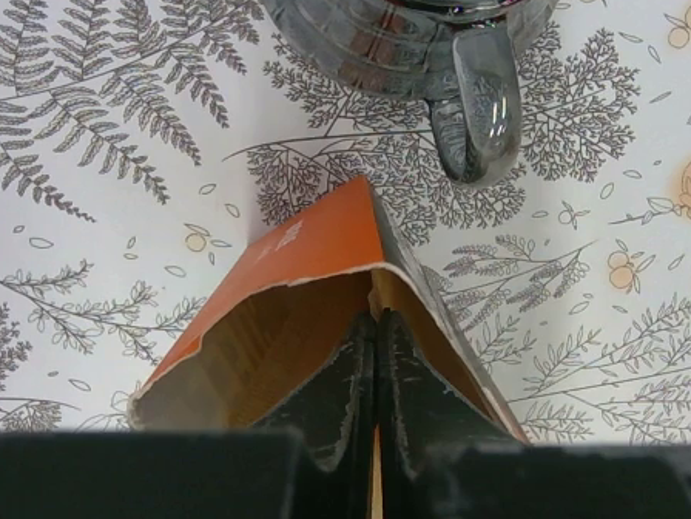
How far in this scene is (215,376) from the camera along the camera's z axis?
13.8 centimetres

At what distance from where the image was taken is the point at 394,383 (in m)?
0.10

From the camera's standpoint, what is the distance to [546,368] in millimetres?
256

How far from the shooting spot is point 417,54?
0.578 feet

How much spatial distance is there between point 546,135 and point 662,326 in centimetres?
9.9

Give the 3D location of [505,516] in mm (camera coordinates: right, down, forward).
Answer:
(8, 13, 31)

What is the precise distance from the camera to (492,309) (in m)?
0.25

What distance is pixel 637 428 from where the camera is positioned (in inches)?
10.37

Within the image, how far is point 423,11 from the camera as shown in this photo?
0.14 m

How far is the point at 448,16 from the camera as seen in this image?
0.452ft

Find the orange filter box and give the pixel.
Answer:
[287,257]

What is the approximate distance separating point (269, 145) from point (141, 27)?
0.06 metres

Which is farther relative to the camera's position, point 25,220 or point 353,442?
point 25,220

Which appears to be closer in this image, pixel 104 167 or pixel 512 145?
pixel 512 145

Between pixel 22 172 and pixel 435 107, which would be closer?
pixel 435 107

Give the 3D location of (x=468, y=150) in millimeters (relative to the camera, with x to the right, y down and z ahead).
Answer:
(32, -29, 156)

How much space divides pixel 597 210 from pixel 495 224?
0.04 metres

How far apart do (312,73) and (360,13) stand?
0.07 meters
